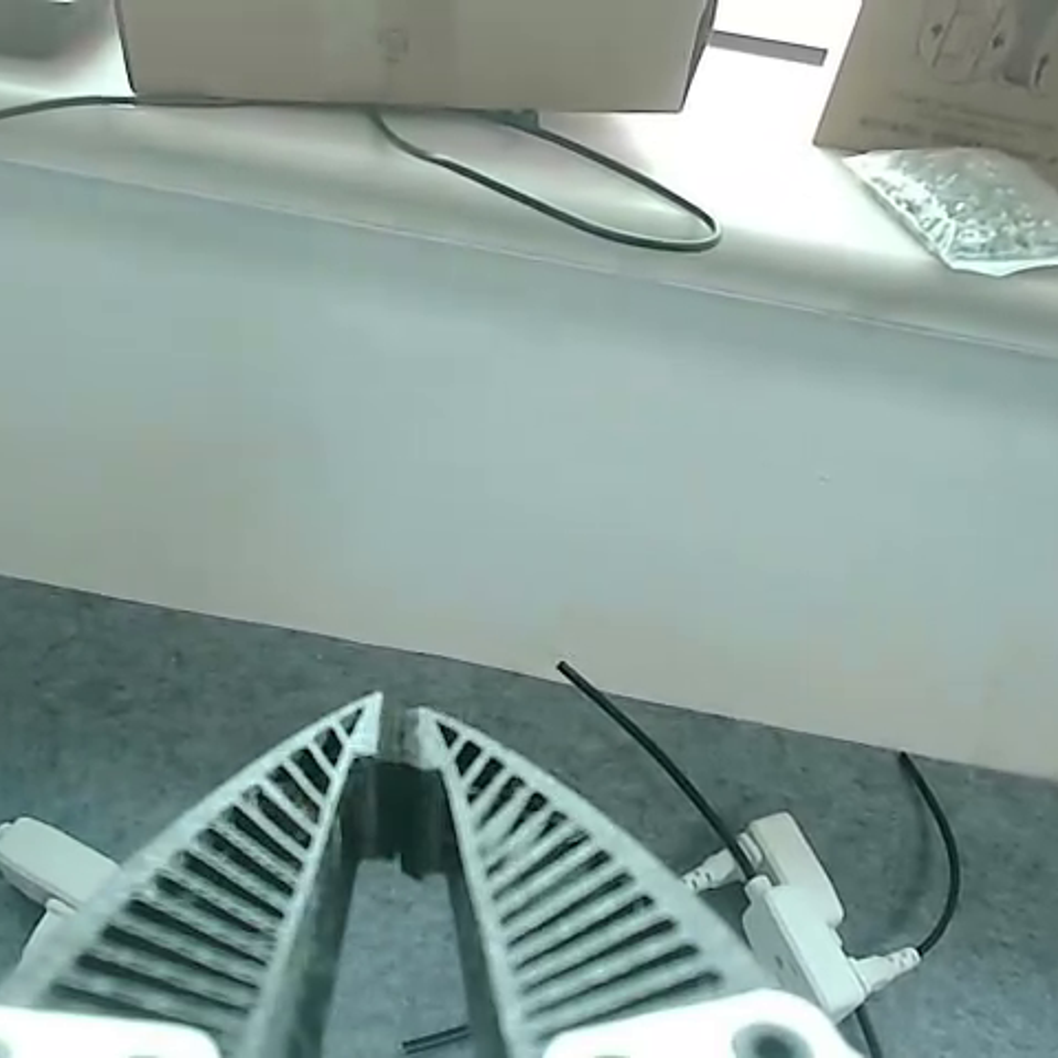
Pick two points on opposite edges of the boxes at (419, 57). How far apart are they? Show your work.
Physical span ≈ 17.9 cm
Opposite edges: (126, 57), (697, 57)
Span in pixels = 697 - 126 = 571 px
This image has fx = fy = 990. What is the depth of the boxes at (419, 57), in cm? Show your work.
Depth = focal length * physical span / span in pixels = 990 * 17.9 / 571 = 31.0 cm
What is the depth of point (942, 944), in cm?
42.9
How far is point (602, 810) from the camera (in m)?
0.458
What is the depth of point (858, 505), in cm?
40.4
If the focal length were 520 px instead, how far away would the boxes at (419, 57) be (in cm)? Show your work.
Depth = focal length * physical span / span in pixels = 520 * 17.9 / 571 = 16.3 cm
